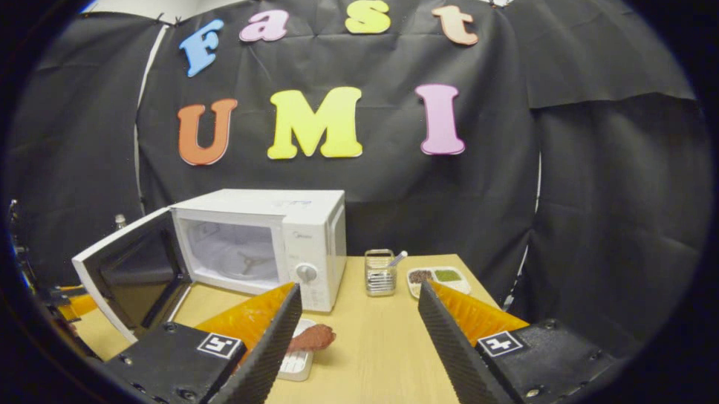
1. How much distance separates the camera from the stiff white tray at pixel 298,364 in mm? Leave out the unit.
284
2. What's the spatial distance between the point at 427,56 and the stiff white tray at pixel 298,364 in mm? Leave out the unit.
1107
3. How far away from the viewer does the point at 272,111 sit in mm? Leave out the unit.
819
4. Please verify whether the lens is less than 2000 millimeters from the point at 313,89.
yes
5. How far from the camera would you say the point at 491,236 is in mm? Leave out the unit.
856
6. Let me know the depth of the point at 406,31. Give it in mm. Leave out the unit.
735
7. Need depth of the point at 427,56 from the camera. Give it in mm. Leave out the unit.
750
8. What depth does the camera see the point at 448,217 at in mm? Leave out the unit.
855
